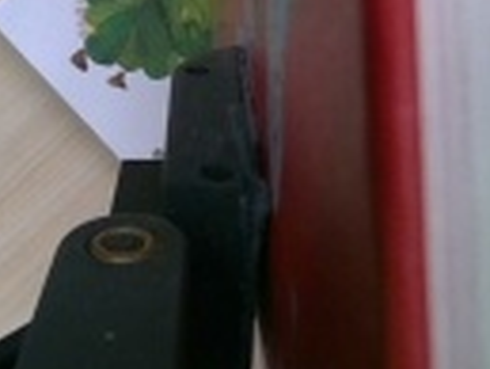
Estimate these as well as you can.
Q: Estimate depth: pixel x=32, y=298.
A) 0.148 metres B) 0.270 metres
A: B
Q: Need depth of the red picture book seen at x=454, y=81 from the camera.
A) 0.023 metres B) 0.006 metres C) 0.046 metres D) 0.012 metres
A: C
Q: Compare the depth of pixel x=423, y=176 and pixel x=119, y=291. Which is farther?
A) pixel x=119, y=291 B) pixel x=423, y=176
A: A
